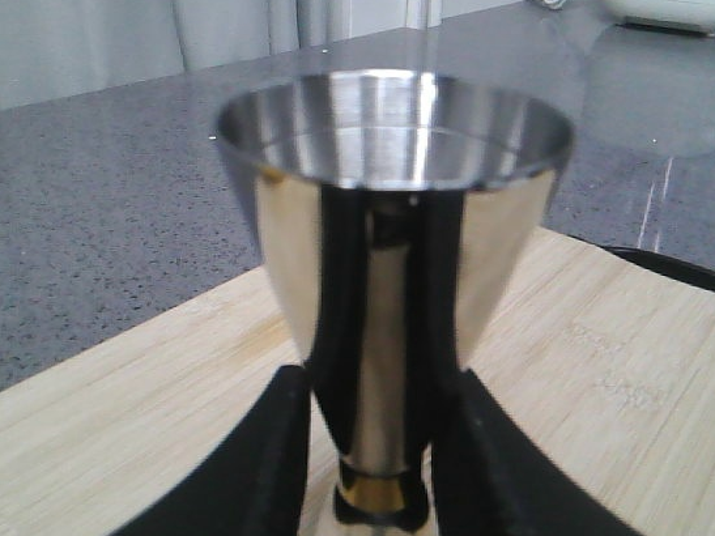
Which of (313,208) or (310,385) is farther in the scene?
(310,385)

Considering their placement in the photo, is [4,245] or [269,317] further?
[4,245]

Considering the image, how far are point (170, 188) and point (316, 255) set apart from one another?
327 millimetres

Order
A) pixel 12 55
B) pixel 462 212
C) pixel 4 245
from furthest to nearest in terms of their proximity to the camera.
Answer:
1. pixel 12 55
2. pixel 4 245
3. pixel 462 212

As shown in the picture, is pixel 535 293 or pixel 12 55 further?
pixel 12 55

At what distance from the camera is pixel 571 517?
0.242 ft

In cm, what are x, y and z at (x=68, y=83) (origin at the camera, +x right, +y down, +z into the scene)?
(-24.3, -15.6, 54.6)

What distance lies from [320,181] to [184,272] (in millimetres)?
247

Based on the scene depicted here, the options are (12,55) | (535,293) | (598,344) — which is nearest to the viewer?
(598,344)

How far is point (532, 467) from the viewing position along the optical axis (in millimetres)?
84

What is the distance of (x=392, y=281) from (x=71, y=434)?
153 millimetres

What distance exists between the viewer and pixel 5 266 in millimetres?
304

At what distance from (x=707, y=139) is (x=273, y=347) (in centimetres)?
40.6

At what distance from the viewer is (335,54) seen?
69.7cm

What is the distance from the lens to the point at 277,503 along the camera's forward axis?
84 millimetres

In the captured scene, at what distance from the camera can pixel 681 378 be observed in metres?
0.216

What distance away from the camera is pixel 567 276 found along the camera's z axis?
10.68 inches

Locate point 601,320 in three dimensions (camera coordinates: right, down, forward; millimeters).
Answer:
(92, 20, 244)

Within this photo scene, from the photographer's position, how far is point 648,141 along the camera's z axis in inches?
18.62

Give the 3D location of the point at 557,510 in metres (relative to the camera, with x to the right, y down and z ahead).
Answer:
(0.023, 0.027, 0.075)

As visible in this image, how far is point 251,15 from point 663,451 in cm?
59.3

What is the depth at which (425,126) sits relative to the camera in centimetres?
10.2

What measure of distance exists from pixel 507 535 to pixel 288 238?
41 mm
